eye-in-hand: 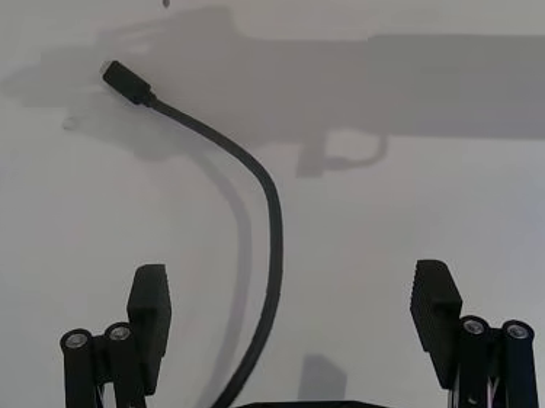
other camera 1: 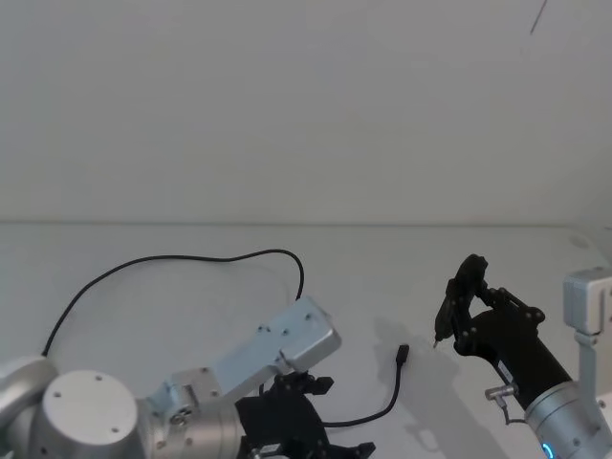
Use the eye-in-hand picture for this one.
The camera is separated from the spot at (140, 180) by 30 cm.
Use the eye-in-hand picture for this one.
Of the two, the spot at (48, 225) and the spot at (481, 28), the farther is the spot at (481, 28).
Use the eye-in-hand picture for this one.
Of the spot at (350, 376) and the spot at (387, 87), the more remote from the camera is the spot at (387, 87).
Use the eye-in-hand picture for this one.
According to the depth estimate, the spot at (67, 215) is 29 cm from the camera.
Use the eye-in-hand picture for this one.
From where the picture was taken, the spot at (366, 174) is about 30 cm away.
